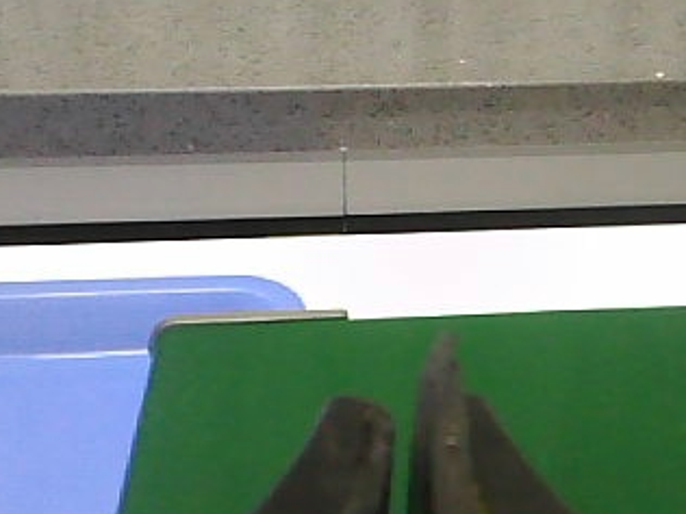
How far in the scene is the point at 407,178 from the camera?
2.000 ft

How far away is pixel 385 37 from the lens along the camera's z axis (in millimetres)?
636

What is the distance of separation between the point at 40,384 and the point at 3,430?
3.1 centimetres

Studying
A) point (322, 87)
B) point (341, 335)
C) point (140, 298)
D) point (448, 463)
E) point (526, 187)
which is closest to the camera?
point (448, 463)

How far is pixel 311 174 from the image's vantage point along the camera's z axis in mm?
610

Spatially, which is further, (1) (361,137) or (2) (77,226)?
(2) (77,226)

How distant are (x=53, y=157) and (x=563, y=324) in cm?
31.2

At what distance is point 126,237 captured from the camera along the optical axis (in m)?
0.63

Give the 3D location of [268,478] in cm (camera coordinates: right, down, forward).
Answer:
(-2.5, 7.5, 36.5)

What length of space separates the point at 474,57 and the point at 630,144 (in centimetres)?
10.2

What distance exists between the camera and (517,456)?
9.9 centimetres

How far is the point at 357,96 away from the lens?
57.5 cm

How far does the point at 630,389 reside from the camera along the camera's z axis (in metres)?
0.39

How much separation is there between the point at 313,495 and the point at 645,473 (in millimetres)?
289

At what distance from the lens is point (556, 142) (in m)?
0.59

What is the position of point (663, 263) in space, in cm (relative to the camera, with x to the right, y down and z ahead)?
(17.9, 0.4, 58.7)

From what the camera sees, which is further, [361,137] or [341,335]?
[361,137]

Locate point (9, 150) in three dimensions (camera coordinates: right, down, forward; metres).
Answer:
(-0.181, -0.058, 0.595)

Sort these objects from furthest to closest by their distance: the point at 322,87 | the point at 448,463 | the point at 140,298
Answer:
the point at 322,87 > the point at 140,298 > the point at 448,463

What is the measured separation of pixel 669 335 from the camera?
0.42m

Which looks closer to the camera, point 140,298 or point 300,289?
point 140,298

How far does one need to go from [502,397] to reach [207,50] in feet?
1.05

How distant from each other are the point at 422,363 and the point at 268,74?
9.37 inches
